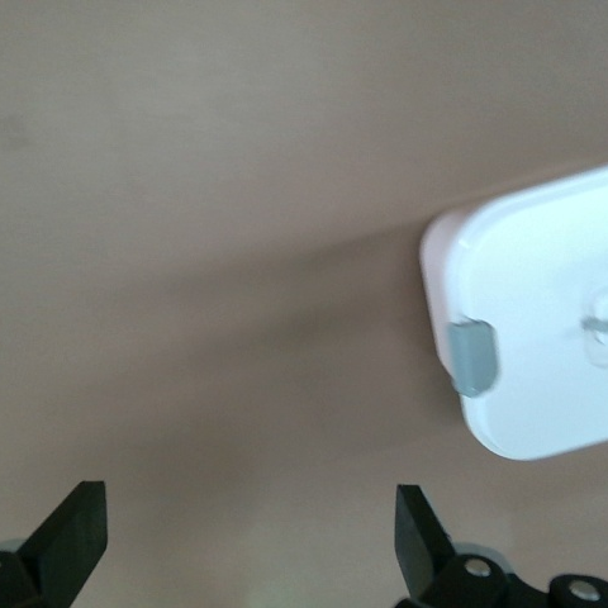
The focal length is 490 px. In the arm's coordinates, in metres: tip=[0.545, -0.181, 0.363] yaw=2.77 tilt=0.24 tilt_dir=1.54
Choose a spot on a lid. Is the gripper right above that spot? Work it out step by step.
Lid: pixel (565, 269)
Spot straight below the gripper: (244, 263)
Offset right in the image ≈ 0.252 m
Offset up in the image ≈ 0.018 m
Image right, in the arm's axes = (cos(yaw), sin(yaw)) = (cos(2.77), sin(2.77)) = (-0.932, 0.363)
Image up, in the arm's axes = (-sin(yaw), cos(yaw)) = (-0.363, -0.932)
Move = offset right × image right + offset up × image up = 0.252 × (-0.932, 0.363) + 0.018 × (-0.363, -0.932) = (-0.241, 0.075) m
New position = tip + move = (0.545, -0.181) + (-0.241, 0.075) = (0.304, -0.106) m
Length of the move = √((-0.241)² + 0.075²) = 0.252 m
Lined up (within 0.02 m)? 0.252 ≥ 0.02, so no
